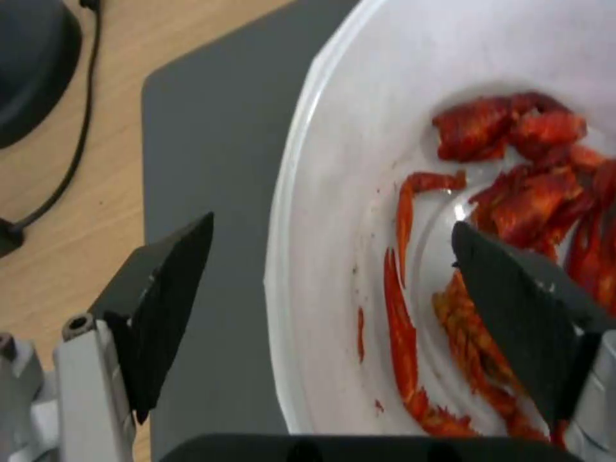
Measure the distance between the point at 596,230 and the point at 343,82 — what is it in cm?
14.5

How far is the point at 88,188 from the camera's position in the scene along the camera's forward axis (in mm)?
293

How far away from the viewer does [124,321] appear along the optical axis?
3.08 inches

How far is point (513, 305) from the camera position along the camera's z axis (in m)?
0.09

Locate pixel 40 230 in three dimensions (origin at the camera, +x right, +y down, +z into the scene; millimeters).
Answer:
(-251, 0, 288)

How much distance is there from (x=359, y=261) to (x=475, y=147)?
84 mm

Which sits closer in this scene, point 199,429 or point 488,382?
point 488,382

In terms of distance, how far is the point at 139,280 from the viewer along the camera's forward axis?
88 mm

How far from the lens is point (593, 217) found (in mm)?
164

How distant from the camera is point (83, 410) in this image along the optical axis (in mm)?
61

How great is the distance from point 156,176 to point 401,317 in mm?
230

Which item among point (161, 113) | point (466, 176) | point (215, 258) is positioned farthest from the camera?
point (161, 113)

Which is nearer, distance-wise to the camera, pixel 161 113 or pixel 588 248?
pixel 588 248

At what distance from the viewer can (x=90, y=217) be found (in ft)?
0.92

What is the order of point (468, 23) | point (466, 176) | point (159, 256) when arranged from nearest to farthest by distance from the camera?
point (159, 256) < point (468, 23) < point (466, 176)

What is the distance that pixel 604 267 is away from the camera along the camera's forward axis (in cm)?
15.6

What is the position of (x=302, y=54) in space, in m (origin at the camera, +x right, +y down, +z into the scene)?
(-0.005, -0.121, 0.285)

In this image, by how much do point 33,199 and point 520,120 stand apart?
0.41 m

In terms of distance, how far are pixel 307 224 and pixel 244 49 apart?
0.710 ft

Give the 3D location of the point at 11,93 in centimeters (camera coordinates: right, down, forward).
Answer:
(-30.9, -10.7, 32.2)

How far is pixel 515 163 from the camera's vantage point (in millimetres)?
182

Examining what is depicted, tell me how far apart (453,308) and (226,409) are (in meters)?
0.15

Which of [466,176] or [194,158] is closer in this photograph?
[466,176]
